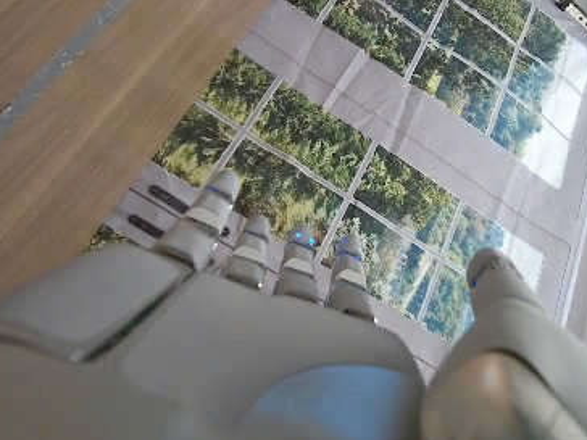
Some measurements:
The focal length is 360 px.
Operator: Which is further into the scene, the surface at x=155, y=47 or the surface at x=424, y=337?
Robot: the surface at x=424, y=337
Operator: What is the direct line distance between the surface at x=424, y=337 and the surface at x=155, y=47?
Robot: 53.0 centimetres
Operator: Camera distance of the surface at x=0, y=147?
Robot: 30.0 centimetres
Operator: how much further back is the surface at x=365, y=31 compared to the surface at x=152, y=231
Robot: 14.7 centimetres
